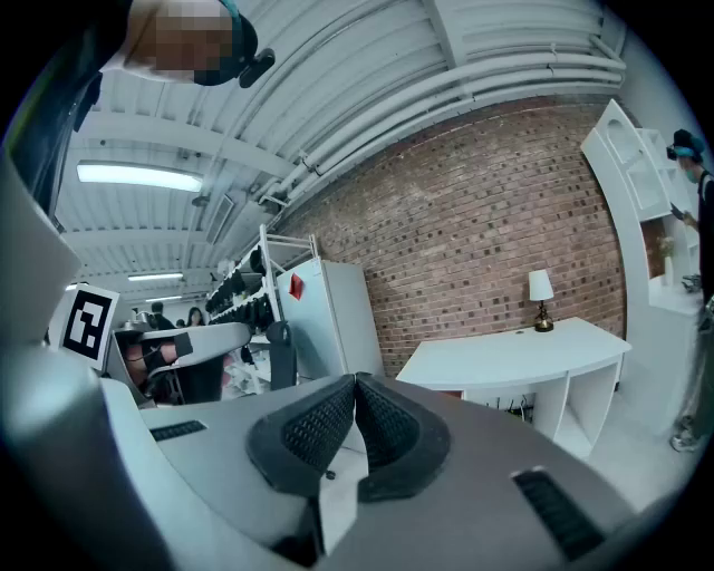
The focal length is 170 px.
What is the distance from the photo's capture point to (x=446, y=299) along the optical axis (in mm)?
1197

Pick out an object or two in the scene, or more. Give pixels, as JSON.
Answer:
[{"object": "desk", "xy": [513, 352]}]

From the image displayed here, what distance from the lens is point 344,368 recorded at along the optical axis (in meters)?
1.01

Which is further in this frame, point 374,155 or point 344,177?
point 344,177

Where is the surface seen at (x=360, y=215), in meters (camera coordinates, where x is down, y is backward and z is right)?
(-0.656, -1.536, 0.019)

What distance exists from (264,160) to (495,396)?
2871 mm

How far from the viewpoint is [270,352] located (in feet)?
3.80

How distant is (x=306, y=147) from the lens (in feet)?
4.85

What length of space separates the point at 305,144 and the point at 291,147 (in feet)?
0.48

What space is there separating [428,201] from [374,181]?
563mm

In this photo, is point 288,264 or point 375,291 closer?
point 375,291

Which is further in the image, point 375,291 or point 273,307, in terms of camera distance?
point 375,291

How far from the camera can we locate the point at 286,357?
993mm

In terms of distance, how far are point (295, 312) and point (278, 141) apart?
1699mm

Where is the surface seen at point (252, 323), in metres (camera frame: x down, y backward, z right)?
(0.346, -1.326, -0.935)

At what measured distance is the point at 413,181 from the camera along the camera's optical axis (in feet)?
4.11

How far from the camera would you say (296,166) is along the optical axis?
5.411 feet

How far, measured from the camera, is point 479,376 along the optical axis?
64.4 centimetres
